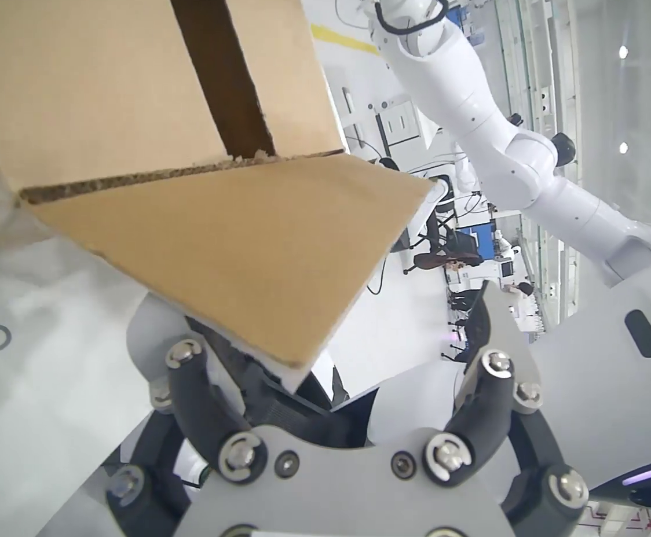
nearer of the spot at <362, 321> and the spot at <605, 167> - the spot at <362, 321>
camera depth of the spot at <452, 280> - 5.38 m
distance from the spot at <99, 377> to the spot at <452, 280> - 5.82 m
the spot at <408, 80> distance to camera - 0.38 m
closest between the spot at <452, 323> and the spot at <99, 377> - the spot at <99, 377>
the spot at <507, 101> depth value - 6.54 m
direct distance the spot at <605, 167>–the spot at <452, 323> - 6.06 m
